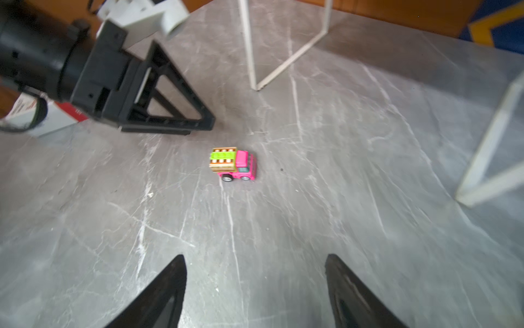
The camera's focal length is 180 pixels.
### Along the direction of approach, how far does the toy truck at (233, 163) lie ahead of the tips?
Roughly 11.8 cm.

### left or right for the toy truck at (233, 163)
Left.

